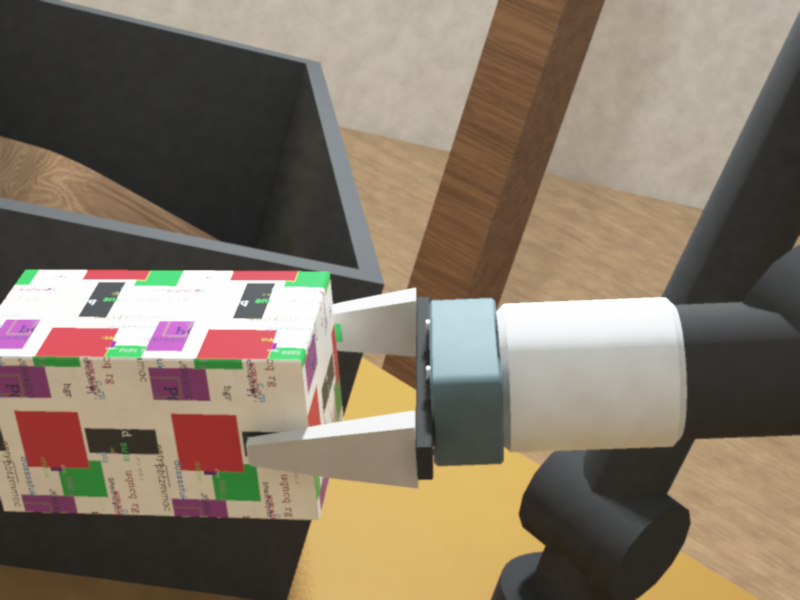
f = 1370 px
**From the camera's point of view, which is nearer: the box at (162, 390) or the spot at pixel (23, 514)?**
the box at (162, 390)

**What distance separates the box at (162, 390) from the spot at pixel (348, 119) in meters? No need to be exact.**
approximately 3.69 metres

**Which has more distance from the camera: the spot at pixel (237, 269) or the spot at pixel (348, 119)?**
the spot at pixel (348, 119)

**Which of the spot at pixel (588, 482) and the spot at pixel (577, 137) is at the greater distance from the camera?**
the spot at pixel (577, 137)

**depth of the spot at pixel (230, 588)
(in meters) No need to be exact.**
approximately 0.81 metres

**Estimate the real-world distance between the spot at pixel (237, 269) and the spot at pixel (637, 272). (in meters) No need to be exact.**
approximately 3.13 metres

